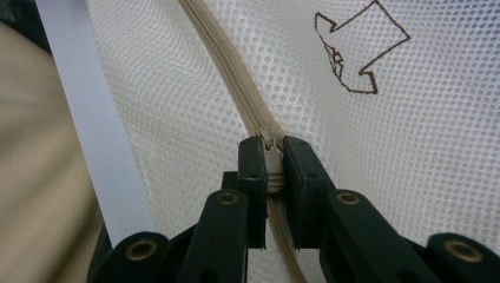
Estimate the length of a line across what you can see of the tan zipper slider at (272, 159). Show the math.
Real size: about 2.5 cm
Opposite edges: (267, 128), (278, 191)
Apparent size = sqrt((278 - 267)^2 + (191 - 128)^2) = 64 px
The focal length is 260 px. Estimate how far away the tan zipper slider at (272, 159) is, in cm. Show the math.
Distance from the camera = focal length * real size / apparent size = 260 * 2.5 / 64 = 10.2 cm
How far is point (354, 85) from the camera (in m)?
0.165
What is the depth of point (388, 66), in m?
0.165
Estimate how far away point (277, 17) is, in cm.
13.0
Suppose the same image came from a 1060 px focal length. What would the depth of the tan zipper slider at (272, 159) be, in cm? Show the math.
Distance from the camera = focal length * real size / apparent size = 1060 * 2.5 / 64 = 41.4 cm
